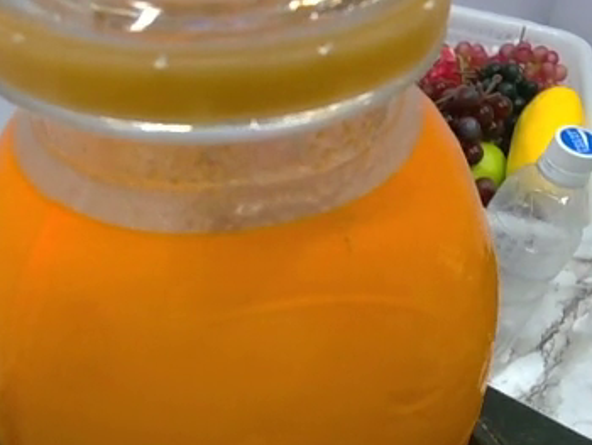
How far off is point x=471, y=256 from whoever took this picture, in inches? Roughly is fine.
approx. 3 inches
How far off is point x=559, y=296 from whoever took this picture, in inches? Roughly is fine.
approx. 23 inches
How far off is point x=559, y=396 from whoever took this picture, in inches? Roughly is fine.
approx. 20 inches
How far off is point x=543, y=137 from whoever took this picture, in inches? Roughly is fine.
approx. 23 inches
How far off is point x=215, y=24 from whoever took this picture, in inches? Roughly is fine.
approx. 2 inches
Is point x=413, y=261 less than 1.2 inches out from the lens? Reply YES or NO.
NO
